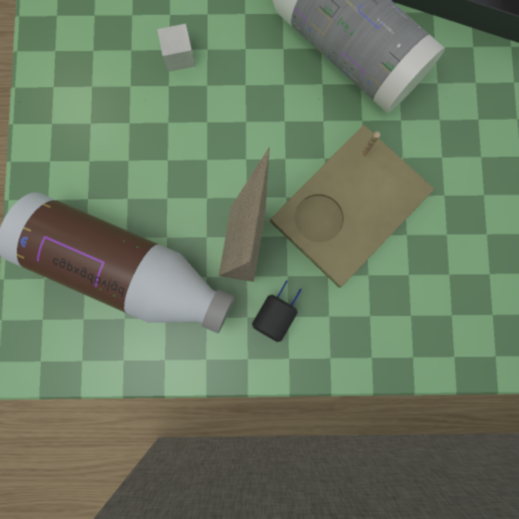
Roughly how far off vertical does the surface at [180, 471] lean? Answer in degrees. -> 0
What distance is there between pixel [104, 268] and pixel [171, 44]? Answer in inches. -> 7.5
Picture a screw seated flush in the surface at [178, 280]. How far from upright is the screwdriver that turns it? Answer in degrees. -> 34
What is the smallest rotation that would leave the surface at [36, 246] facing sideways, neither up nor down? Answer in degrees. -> 72
